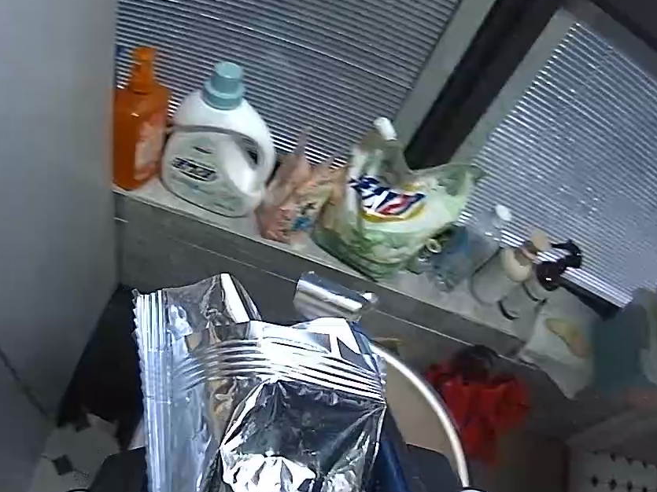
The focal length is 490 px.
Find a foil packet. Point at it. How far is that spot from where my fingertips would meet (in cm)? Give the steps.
Where the fingertips would meet: pixel (272, 416), depth ≈ 13.1 cm
Foil packet: pixel (263, 420), depth ≈ 9.1 cm
Forward = object depth - fingertip depth = 9.1 - 13.1 = -4.0 cm
Right of the fingertips ≈ -0.2 cm
Down from the fingertips ≈ -1.0 cm
Total distance = √(forward² + right² + down²) = √((-4.0)² + (-0.2)² + (-1.0)²) = 4.1 cm
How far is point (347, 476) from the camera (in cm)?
9.4
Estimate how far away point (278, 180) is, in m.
0.739
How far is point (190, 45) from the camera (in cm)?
65.4
